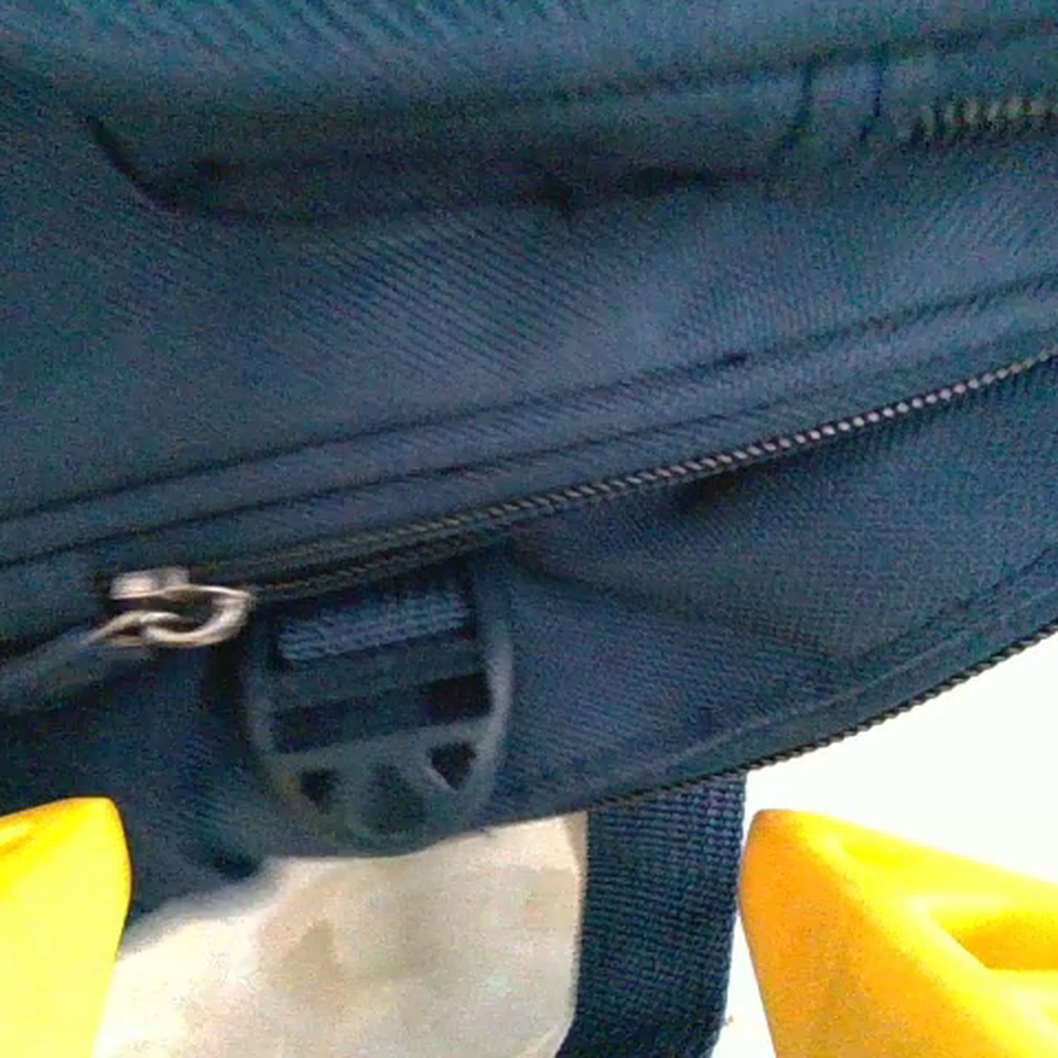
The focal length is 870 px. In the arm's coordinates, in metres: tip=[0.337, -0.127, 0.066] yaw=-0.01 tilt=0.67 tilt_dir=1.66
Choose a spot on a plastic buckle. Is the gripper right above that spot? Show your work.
Plastic buckle: at (375, 717)
Spot straight below the gripper: (440, 840)
Error right in the image ≈ -0.007 m
Error up in the image ≈ 0.015 m
Image right, in the arm's axes = (cos(yaw), sin(yaw)) = (cos(-0.01), sin(-0.01)) = (1.000, -0.010)
Image up, in the arm's axes = (-sin(yaw), cos(yaw)) = (0.010, 1.000)
Move = error right · image right + error up · image up = -0.007 · (1.000, -0.010) + 0.015 · (0.010, 1.000) = (-0.007, 0.015) m
New position = tip + move = (0.337, -0.127) + (-0.007, 0.015) = (0.330, -0.112) m
Distance to move = √((-0.007)² + 0.015²) = 0.017 m
Lined up (within 0.02 m)? 0.017 < 0.02, so yes
